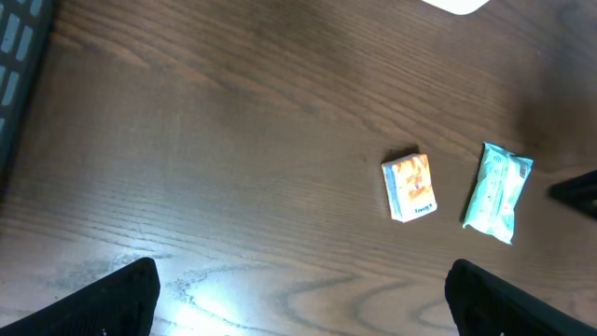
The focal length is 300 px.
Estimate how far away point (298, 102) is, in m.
0.35
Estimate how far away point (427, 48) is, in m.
0.40
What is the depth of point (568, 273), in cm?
50.4
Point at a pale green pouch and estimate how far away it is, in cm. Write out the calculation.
Pixel: (505, 171)
Opposite edges: (487, 233), (508, 152)
Size in the image = sqrt((508 - 487)^2 + (233 - 152)^2) = 84 px
True size: about 12.3 cm
Distance from the camera = focal length * true size / size in the image = 300 * 12.3 / 84 = 43.9 cm
